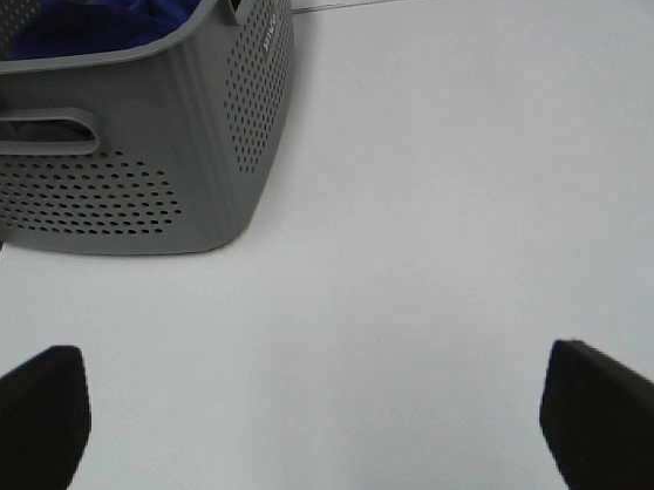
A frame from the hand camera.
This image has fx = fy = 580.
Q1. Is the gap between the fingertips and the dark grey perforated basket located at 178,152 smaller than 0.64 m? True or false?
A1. true

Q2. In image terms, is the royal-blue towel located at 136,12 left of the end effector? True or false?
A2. true

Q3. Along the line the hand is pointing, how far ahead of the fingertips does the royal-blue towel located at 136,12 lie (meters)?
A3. 0.417 m

